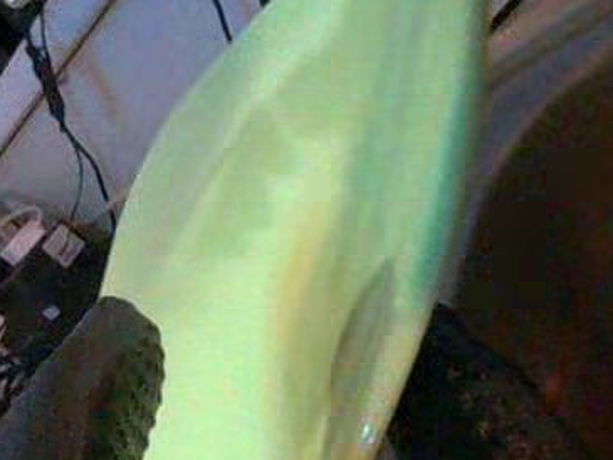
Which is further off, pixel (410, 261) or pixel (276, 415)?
pixel (276, 415)
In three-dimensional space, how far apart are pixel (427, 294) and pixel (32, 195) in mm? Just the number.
717
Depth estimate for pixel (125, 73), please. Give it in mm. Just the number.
552
